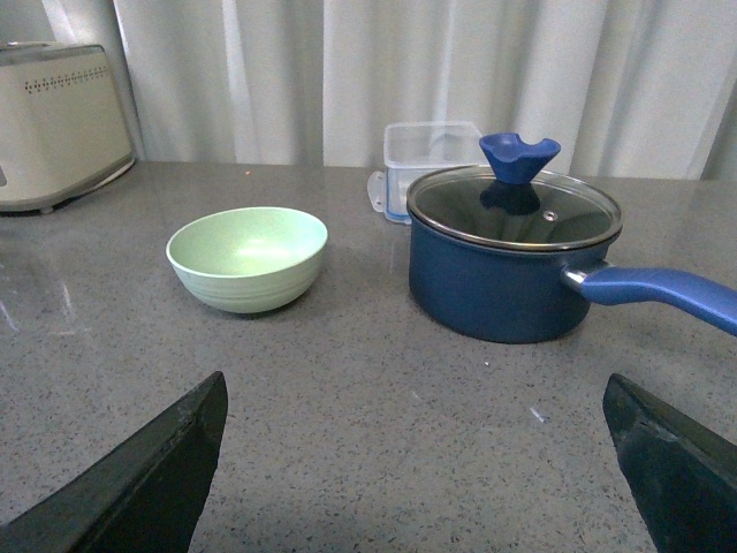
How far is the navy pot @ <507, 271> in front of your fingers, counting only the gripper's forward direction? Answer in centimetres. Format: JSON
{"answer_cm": 20.7}
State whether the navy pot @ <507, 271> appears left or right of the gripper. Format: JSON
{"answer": "right"}
